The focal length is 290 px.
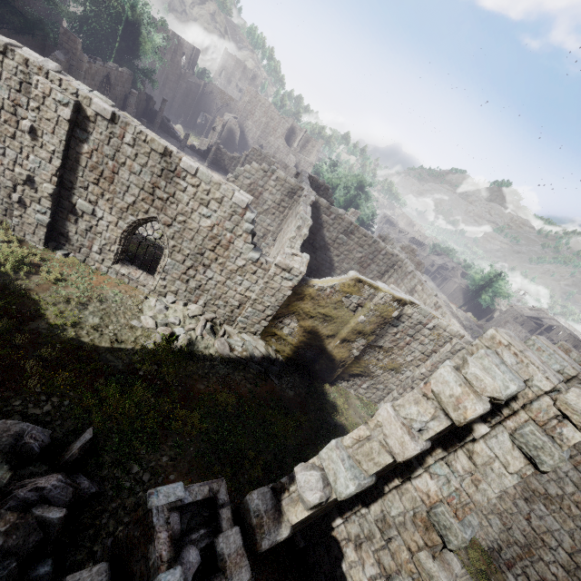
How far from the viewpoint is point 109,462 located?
7672 millimetres

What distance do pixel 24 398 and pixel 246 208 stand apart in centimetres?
903

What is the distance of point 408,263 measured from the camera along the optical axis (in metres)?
22.2

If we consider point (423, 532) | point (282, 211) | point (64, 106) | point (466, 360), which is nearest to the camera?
point (466, 360)

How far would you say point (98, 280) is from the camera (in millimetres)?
12688

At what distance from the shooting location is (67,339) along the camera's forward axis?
385 inches

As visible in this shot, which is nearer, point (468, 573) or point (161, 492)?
point (161, 492)

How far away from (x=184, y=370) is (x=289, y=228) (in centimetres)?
986

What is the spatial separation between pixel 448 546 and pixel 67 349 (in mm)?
11465

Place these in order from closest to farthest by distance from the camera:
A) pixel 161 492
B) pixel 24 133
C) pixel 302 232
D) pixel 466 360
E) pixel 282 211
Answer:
pixel 161 492, pixel 466 360, pixel 24 133, pixel 302 232, pixel 282 211

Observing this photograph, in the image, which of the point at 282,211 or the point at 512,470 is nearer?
the point at 512,470

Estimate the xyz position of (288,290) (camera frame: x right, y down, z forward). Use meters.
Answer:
(-0.10, 0.02, 12.97)

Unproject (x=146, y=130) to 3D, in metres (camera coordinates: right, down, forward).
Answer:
(-5.32, -5.93, 10.75)

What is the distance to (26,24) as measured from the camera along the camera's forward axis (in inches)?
888

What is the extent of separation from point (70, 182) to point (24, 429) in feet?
29.5

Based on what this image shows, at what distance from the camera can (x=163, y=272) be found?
13156 millimetres

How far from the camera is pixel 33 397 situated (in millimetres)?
7887

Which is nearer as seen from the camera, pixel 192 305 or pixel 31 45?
pixel 192 305

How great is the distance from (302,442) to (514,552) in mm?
9677

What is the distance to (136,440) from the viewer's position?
8445 millimetres

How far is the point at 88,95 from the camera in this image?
32.6 feet

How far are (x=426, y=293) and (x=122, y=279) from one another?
17244 millimetres

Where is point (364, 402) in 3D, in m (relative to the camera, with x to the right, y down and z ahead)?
(4.18, 6.33, 16.41)
